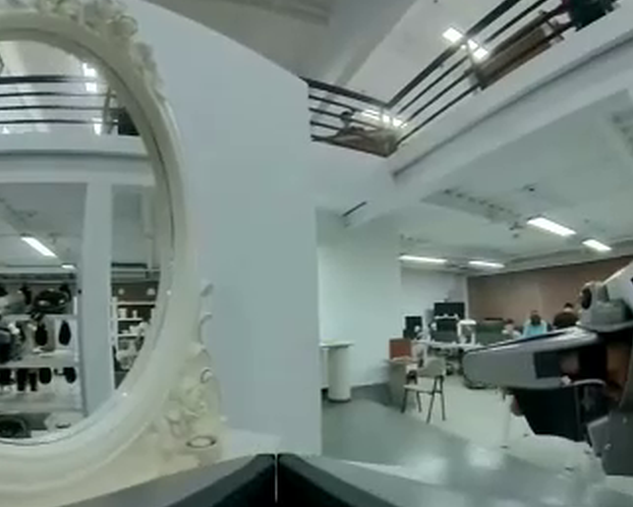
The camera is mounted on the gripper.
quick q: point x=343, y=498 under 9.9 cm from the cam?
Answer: yes
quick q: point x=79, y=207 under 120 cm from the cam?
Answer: no
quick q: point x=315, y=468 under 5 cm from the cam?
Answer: no
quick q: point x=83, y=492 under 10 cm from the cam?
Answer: no
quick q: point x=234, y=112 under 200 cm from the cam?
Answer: yes
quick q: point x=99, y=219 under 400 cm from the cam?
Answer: yes
